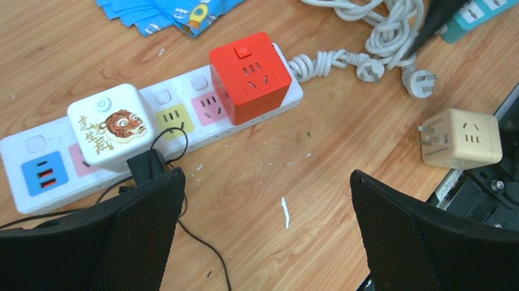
Operator: Horizontally in the photo, is the path from the tiger cube at column 111, row 117 to the blue cloth at column 193, row 2 to the right or to the left?
Robot: right
Operator: gripper close to the white power strip: should it move right or left to back off?
Robot: right
Operator: For the tiger cube at column 111, row 117 to reach the blue cloth at column 193, row 2, which depth direction relative to the camera is needed: farther or closer?
Robot: farther
Operator: The white power strip is the goal: which vertical direction on screen gets the blue cloth at column 193, row 2 there?
Robot: down
